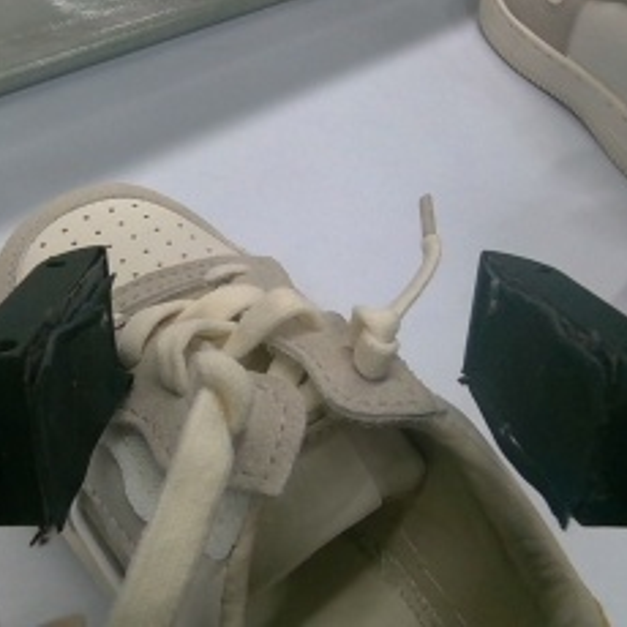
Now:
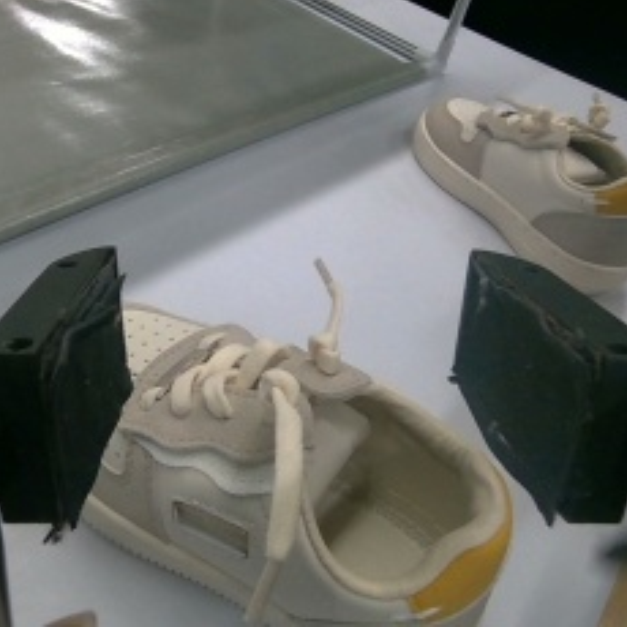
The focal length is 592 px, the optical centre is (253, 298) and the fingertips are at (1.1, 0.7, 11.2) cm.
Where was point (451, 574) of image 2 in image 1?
out of view
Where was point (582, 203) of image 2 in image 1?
out of view
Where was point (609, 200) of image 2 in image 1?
out of view
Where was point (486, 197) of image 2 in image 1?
[573, 79]
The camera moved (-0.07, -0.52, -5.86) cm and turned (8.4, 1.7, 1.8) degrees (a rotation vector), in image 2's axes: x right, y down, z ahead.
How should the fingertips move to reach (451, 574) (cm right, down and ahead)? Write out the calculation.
Same point in image 1: out of view, so can't triangulate
Depth ≈ 12.9 cm
Right of the camera = (x − centre x) × depth ÷ focal length = (451 − 253) × 12.9 ÷ 592 = 4.3 cm
Down from the camera = (y − centre y) × depth ÷ focal length = (574 − 298) × 12.9 ÷ 592 = 6.0 cm
Offset = (right, down, depth) − fingertips = (4.3, 6.0, 12.9) − (1.1, 0.7, 11.2) = (3.2, 5.3, 1.7) cm
Would the fingertips close on that exact spot? no
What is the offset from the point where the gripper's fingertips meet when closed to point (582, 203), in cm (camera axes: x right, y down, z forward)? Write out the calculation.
Same point in image 1: out of view, so can't triangulate
Depth ≈ 28.6 cm
Right of the camera ≈ 16.0 cm
Down from the camera ≈ -4.7 cm
Offset = (right, down, depth) − fingertips = (16.0, -4.7, 28.6) − (1.1, 0.7, 11.2) = (14.9, -5.4, 17.4) cm
Would the fingertips close on that exact spot? no
